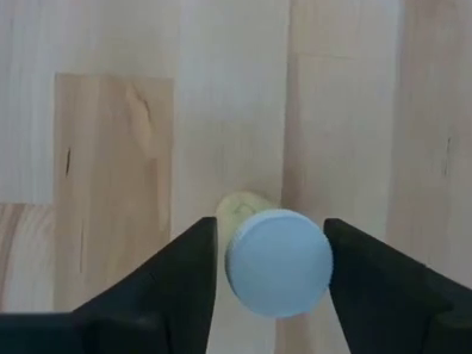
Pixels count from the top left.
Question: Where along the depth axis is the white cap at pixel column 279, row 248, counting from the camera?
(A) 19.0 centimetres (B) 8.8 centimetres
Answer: B

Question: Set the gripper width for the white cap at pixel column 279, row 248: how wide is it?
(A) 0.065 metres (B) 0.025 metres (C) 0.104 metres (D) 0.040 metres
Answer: B

